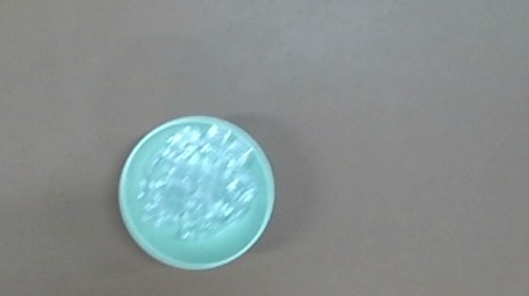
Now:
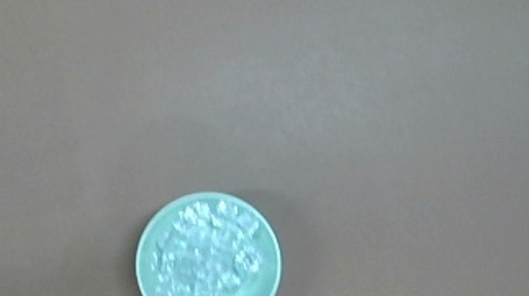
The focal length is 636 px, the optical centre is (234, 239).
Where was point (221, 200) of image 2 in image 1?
[213, 124]
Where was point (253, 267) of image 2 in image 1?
[245, 196]
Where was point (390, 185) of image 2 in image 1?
[397, 112]
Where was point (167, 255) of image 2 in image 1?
[155, 183]
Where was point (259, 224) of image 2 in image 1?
[252, 151]
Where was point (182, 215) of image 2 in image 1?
[171, 140]
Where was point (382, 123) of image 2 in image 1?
[390, 42]
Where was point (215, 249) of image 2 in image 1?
[205, 177]
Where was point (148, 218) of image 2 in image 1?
[134, 143]
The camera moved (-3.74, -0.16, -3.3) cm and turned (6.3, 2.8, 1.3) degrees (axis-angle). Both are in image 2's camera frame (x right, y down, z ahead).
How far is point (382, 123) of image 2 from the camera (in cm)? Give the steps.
Same point in image 1: (390, 42)
Lens distortion: small
Corrected for the turn = (390, 42) rotated by (-6.3, -2.8, -1.3) degrees = (350, 115)
Parallax in x = 350 - 382 = -32 px
Pixels from centre = 350 - 234 = 116 px
Depth = (focal length * move right - pixels from centre * move ahead) / parallax = (636 * (-3.74) - 116 * (-3.3)) / (-32) = (-2378.64 - (-382.8)) / (-32) = -1995.84 / (-32) = 62.4 cm
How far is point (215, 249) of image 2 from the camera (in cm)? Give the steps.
Same point in image 1: (205, 177)
Lens distortion: small
Corrected for the turn = (205, 177) rotated by (-6.3, -2.8, -1.3) degrees = (173, 248)
Parallax in x = 173 - 215 = -42 px
Pixels from centre = 173 - 234 = -61 px
Depth = (focal length * move right - pixels from centre * move ahead) / parallax = (636 * (-3.74) - (-61) * (-3.3)) / (-42) = (-2378.64 - 201.3) / (-42) = -2579.94 / (-42) = 61.4 cm
